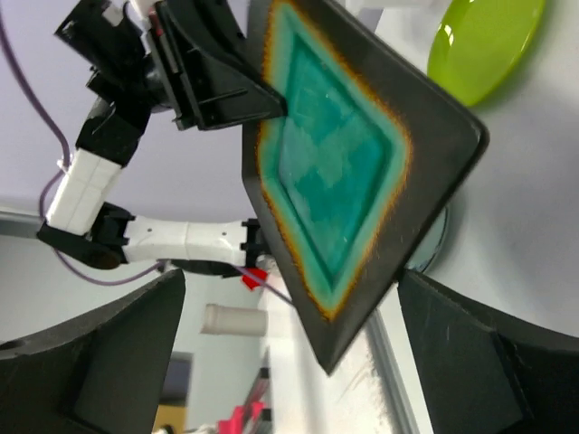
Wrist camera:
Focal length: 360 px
Range to point (320, 411) (m)? Format: JSON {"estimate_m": 0.590}
Point (291, 321) or point (6, 247): which one is farther away from the camera? Format: JSON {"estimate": "point (6, 247)"}
Of point (80, 221) and point (248, 418), which has the smaller depth? Format: JSON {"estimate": "point (80, 221)"}
How far off is point (65, 126) from whoever took this picture (m)? Format: JSON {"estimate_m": 0.729}
how far away is point (46, 240) from the camera in this shot
I need it in m. Format: JSON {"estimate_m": 0.491}
